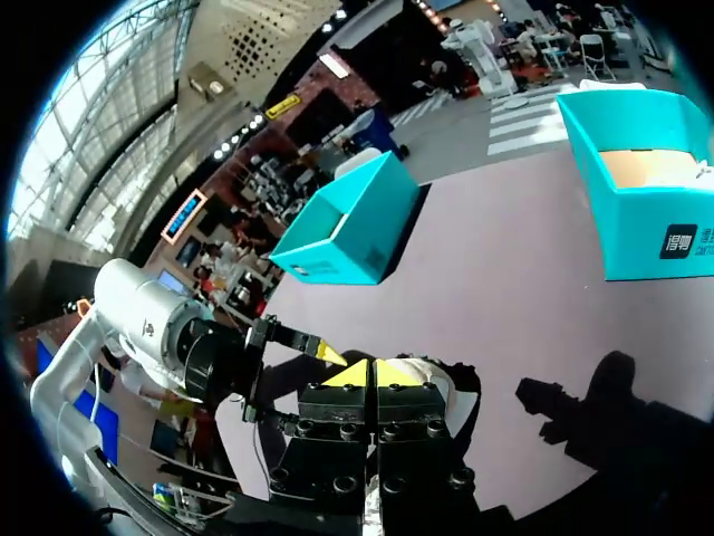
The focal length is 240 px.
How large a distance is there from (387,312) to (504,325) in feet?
0.698

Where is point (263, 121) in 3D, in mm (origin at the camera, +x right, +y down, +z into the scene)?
(-2812, -3967, 4649)

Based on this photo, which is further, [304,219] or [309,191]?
[309,191]

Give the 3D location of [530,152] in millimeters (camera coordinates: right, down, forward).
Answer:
(1340, -1039, 1465)

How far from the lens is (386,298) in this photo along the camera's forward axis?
446mm

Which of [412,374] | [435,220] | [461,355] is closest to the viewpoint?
[412,374]

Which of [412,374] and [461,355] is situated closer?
[412,374]

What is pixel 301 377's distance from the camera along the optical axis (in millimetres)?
466

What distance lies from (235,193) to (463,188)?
6331mm

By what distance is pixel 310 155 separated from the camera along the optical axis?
4649 mm

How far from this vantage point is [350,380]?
0.301 ft

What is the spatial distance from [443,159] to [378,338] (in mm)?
2497

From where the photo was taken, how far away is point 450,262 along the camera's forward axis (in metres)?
0.390

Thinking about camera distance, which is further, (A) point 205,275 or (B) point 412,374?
(A) point 205,275

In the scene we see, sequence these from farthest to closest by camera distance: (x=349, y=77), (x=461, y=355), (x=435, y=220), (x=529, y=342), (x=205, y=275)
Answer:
(x=349, y=77) → (x=205, y=275) → (x=435, y=220) → (x=461, y=355) → (x=529, y=342)

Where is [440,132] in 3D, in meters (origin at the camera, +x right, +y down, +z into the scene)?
(0.982, -2.076, 2.879)

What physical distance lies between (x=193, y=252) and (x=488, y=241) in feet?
22.480

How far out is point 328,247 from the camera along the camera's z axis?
0.428 meters

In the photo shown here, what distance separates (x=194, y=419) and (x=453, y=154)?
158.92 inches

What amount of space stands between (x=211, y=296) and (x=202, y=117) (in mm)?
5181

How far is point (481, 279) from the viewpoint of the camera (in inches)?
12.88

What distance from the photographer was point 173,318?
18.1 centimetres

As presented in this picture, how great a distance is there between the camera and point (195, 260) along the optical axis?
502.5cm
